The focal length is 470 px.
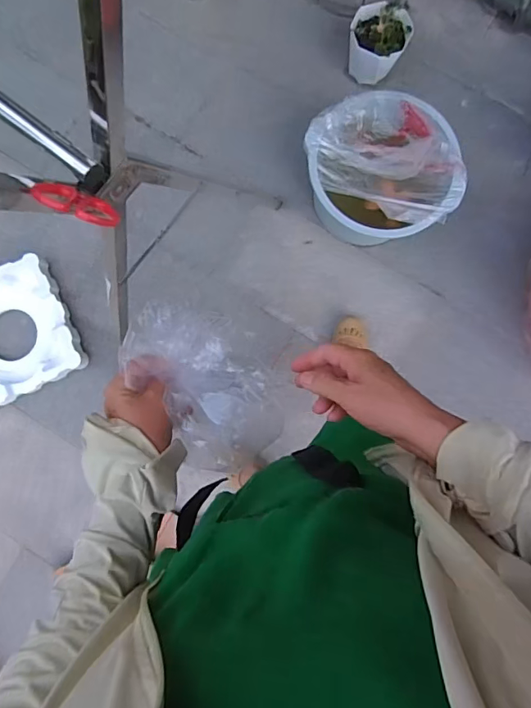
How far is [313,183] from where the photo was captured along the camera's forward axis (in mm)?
1205

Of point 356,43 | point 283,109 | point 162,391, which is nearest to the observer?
point 162,391

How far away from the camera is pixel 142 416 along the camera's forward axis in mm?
446

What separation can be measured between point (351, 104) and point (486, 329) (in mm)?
734

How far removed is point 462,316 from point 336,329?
1.189 feet

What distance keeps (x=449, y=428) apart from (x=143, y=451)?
0.25m

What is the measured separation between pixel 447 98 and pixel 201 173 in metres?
0.81

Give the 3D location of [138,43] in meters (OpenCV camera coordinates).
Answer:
(-0.404, -0.993, 1.433)

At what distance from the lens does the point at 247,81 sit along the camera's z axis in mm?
1472

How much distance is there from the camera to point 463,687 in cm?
17.3

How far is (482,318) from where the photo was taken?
138.8 cm

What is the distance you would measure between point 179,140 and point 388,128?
62.9 centimetres

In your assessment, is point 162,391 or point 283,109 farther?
point 283,109

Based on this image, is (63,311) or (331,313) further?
(331,313)

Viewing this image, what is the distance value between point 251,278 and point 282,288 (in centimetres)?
9.9

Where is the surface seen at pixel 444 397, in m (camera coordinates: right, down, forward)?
(0.538, 0.128, 1.463)

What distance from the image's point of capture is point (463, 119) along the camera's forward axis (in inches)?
57.63

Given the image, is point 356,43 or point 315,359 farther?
point 356,43

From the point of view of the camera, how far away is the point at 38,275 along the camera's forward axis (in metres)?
1.29

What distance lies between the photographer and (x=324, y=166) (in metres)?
1.19

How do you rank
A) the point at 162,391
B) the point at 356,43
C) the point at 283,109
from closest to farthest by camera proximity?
the point at 162,391 → the point at 356,43 → the point at 283,109

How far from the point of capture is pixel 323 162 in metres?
1.19

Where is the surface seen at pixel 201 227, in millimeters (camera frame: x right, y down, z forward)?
(-192, -384, 1398)
